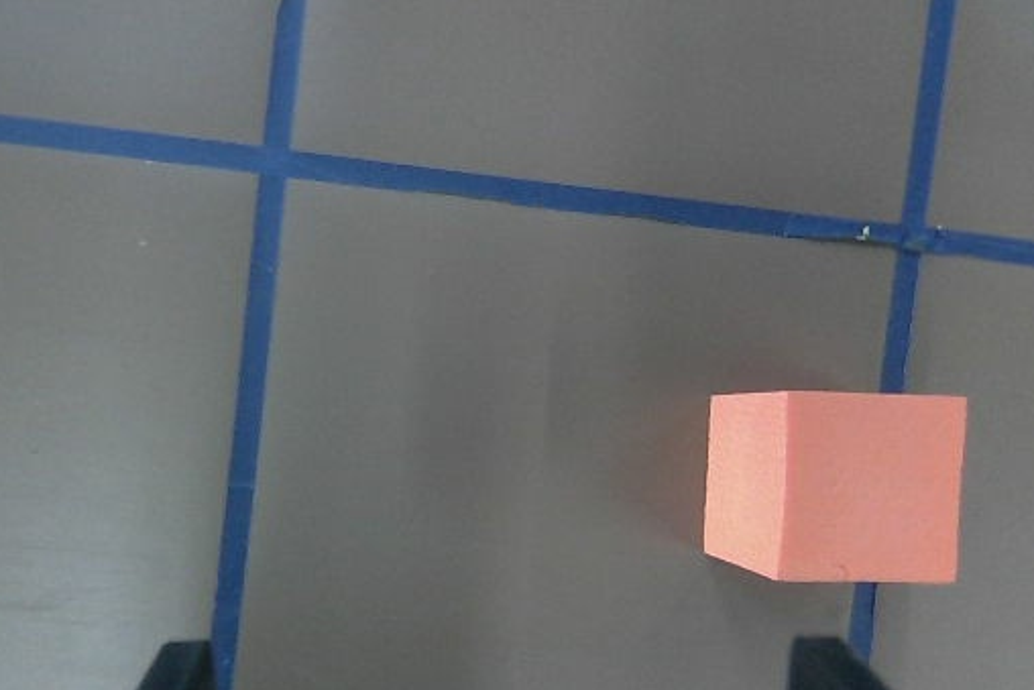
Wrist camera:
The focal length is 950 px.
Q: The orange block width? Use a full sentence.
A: The true width of the orange block is 0.082 m.
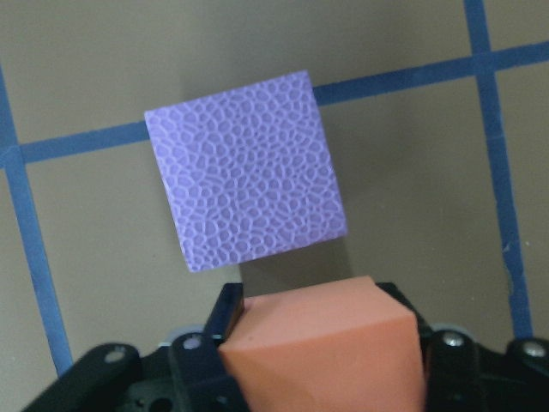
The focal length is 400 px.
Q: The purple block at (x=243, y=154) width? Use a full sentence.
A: The true width of the purple block at (x=243, y=154) is 0.057 m.
